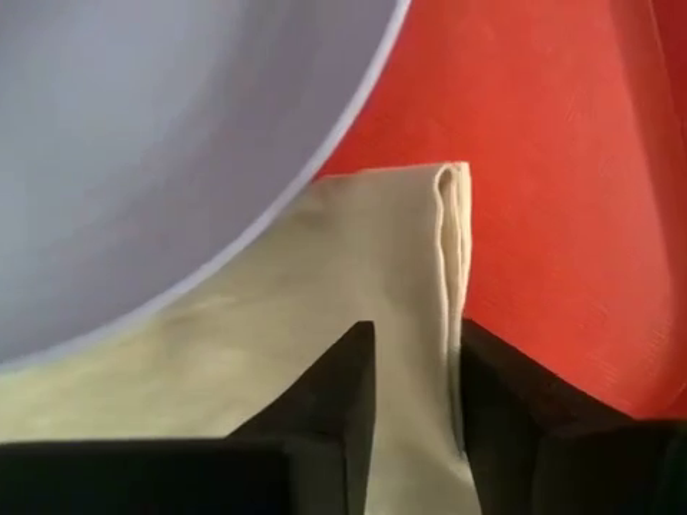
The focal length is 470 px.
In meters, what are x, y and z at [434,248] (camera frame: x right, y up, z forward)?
(0.021, 0.002, 0.106)

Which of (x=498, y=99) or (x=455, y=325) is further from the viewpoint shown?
(x=498, y=99)

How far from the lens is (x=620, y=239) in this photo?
0.147 meters

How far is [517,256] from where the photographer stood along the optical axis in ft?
0.470

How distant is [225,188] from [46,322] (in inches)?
2.15

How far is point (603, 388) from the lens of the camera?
5.93 inches

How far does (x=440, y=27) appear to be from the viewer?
13.7 cm

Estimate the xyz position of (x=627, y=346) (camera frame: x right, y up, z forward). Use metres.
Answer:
(0.096, -0.030, 0.151)

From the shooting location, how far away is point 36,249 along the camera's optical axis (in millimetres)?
130

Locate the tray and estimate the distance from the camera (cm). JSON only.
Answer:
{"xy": [573, 215], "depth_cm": 14.4}

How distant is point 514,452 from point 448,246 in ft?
0.165

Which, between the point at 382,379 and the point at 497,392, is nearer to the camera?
the point at 497,392

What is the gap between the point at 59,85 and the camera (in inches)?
5.00

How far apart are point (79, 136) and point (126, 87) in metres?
0.018

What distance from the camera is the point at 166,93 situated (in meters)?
0.129

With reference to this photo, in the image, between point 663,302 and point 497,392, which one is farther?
point 663,302

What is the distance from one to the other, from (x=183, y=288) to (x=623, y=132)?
13.9cm

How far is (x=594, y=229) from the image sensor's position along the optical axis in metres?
0.145
